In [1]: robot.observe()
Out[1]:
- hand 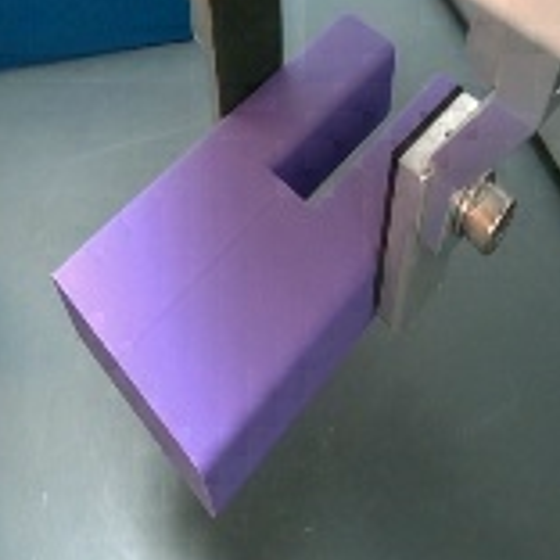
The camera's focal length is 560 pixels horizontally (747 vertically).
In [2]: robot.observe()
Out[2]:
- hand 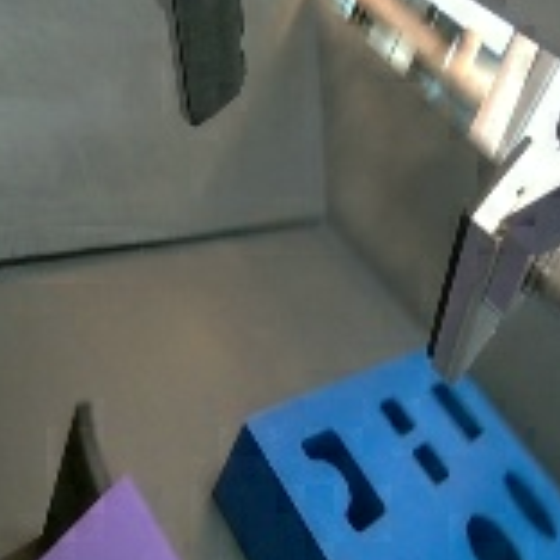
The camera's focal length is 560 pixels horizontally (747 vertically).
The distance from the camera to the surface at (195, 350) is 40.8 centimetres.
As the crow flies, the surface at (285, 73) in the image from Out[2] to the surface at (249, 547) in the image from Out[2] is 40.7 centimetres.
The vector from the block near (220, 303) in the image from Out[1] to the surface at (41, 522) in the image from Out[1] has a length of 9.9 centimetres.
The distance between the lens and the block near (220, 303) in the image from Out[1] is 12.4 centimetres.
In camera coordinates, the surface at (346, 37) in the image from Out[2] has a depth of 63.8 centimetres.
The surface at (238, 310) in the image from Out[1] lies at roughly 12.3 centimetres from the camera.
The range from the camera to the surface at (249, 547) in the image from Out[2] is 31.3 centimetres.
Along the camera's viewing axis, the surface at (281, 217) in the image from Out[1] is 13.5 centimetres out.
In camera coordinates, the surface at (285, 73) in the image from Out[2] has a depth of 60.8 centimetres.
